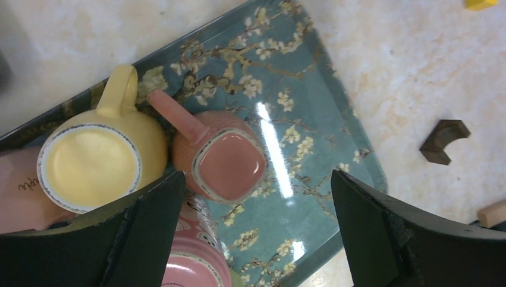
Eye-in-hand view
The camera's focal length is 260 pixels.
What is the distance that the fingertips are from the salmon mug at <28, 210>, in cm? 14.3cm
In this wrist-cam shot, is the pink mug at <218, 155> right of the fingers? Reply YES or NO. NO
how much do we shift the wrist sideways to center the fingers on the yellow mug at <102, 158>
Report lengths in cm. Left by 9.3cm
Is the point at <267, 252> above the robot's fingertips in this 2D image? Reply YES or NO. NO
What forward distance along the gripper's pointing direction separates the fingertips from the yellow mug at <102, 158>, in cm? 1.1cm
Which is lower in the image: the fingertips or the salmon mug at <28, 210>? The salmon mug at <28, 210>
